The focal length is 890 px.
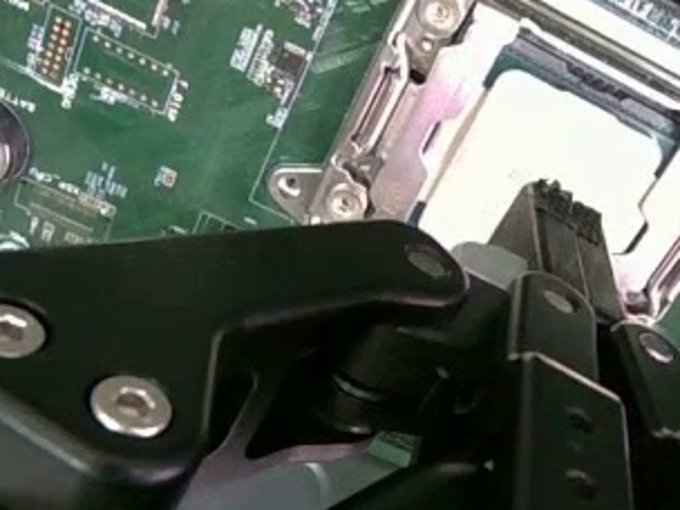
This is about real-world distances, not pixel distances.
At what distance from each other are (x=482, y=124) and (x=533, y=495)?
115 millimetres

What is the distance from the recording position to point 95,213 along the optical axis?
21.4 centimetres

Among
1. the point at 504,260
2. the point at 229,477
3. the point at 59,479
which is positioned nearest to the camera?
the point at 59,479

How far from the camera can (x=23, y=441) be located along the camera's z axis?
0.232 ft

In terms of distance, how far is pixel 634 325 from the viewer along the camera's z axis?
0.12 meters

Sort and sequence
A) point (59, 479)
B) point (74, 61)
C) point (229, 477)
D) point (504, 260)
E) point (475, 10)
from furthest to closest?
point (74, 61) → point (475, 10) → point (504, 260) → point (229, 477) → point (59, 479)

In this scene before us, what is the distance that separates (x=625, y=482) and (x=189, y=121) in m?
0.14

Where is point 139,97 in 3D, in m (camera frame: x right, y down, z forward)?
(-0.042, -0.033, 0.199)

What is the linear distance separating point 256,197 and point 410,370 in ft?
0.34

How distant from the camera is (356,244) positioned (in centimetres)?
11.1

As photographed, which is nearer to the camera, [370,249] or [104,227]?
[370,249]

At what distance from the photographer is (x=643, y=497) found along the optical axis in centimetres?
9.8

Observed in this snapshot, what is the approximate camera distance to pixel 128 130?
203 millimetres

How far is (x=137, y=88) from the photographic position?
0.20 metres

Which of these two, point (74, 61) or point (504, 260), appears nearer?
point (504, 260)

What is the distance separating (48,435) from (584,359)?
0.06m

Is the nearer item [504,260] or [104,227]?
[504,260]

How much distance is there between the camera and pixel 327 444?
110 millimetres

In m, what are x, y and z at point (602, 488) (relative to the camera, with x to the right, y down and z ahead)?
(0.025, 0.022, 0.080)

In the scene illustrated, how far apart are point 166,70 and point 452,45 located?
61 mm

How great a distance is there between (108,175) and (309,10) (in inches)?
2.41

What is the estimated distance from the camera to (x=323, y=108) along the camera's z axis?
0.631 feet

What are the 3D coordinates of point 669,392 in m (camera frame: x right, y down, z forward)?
(0.043, 0.018, 0.111)
